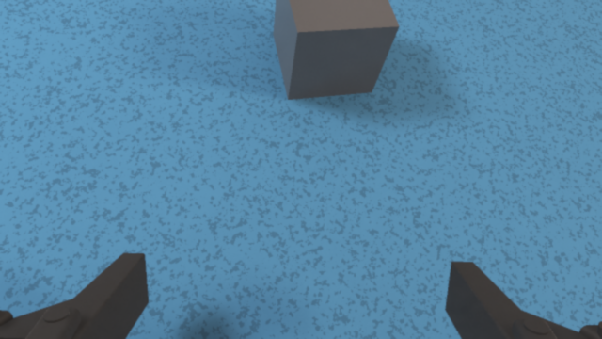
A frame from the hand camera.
How far is pixel (65, 33) away from the cube seen at (332, 45) (meters)?
Answer:
0.118 m
What's the distance between pixel (561, 169) and pixel (123, 98) (meters)?
Answer:
0.185 m
For pixel (561, 169) and the cube seen at (332, 45), how much farther from the camera is the first (meters)?
Answer:
0.024 m
How much distance separates the camera from pixel (65, 33) (meters)?
Answer:
0.182 m
How far off is pixel (163, 31) from whoever took this picture (meters)?
Answer:
0.189 m
Is pixel (201, 213) further back in the scene than pixel (358, 107)? Write 1 for yes and 0 for no.
Answer:
0
Camera distance of pixel (123, 98) (meters)?
Answer:
0.170 m
